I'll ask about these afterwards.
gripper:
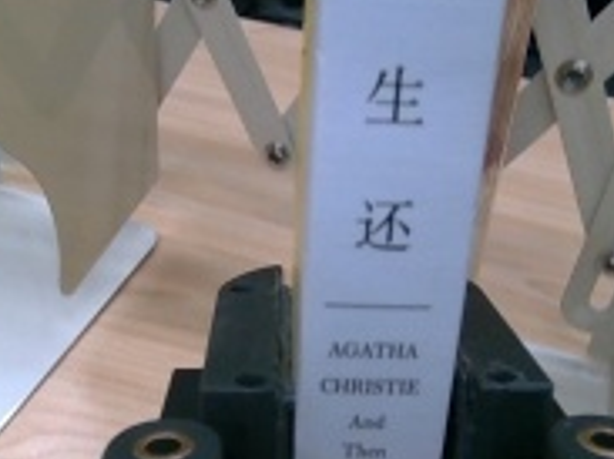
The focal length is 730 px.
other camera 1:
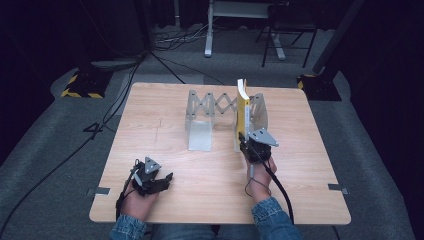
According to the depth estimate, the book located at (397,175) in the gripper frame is 64 mm from the camera.
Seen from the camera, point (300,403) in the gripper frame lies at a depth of 70 mm.
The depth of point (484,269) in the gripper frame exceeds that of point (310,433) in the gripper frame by 211 mm.
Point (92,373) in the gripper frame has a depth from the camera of 225 mm.
